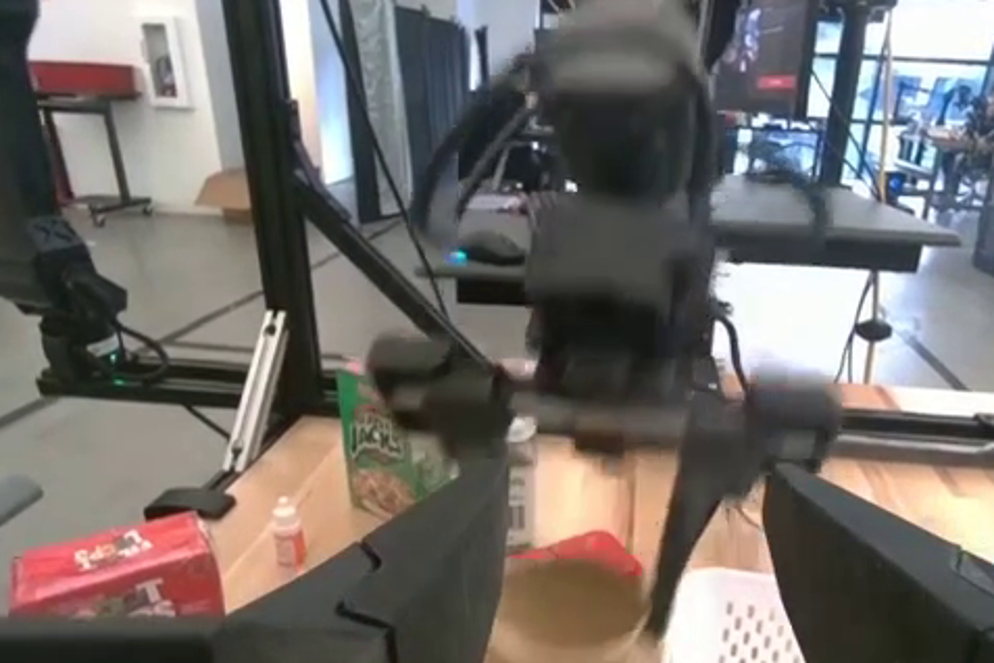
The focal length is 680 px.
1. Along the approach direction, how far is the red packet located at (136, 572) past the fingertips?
0.143m.
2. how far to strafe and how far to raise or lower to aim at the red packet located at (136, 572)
0.204m left; 0.127m down.
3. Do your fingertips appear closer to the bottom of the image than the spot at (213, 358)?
Yes.
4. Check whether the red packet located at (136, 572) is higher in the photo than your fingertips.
No.
